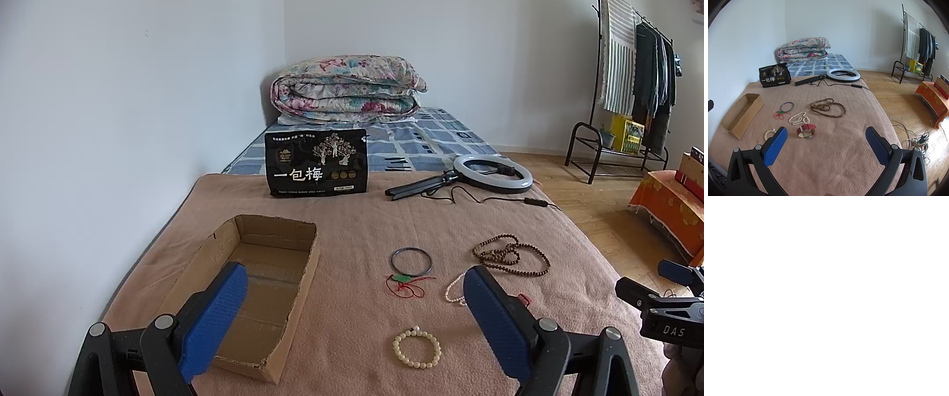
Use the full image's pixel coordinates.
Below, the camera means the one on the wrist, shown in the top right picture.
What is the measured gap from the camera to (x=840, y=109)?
1.246 ft

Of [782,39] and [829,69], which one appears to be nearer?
[829,69]

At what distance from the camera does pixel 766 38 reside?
2.533 feet

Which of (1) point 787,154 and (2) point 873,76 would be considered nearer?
(1) point 787,154

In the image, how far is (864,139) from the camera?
26.3 centimetres

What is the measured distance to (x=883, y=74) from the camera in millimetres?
1601

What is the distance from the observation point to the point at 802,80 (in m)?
0.621

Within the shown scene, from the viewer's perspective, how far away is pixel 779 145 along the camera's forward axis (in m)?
0.083

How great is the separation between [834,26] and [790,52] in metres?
0.886

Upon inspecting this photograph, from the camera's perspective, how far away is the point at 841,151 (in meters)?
0.241

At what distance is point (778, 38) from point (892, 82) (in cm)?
201.8

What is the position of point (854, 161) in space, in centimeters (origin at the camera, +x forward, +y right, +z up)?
(21.1, 7.7, -17.2)

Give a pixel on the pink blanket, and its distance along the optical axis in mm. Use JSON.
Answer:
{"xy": [828, 158], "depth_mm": 224}

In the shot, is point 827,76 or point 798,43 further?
point 798,43

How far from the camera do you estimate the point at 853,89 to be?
508mm

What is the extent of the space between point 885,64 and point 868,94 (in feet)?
5.531

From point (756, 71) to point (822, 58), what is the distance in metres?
0.849

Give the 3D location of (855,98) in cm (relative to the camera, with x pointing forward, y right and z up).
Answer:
(43.8, 13.8, 0.7)
